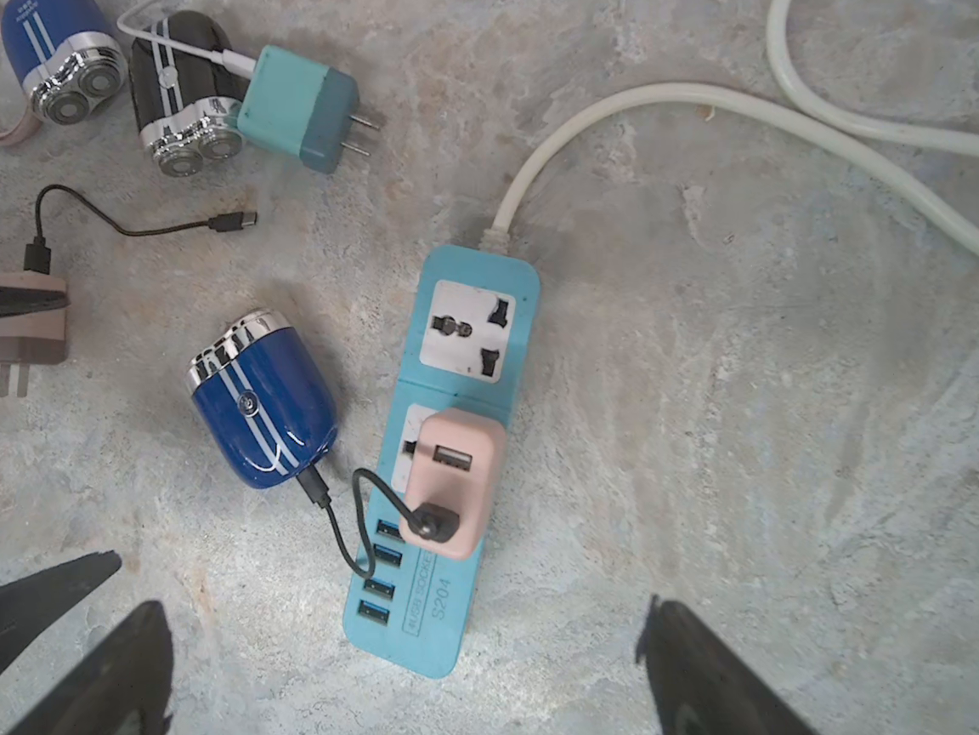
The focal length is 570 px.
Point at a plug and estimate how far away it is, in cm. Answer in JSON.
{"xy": [462, 441], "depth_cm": 18.6}
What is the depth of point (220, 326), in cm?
29.7
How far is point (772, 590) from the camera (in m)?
0.23
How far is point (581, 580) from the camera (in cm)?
24.4
